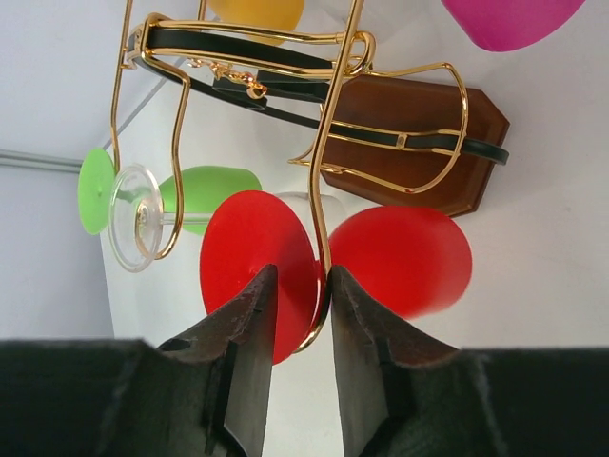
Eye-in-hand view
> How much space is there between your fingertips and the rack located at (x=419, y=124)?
Around 11.8 inches.
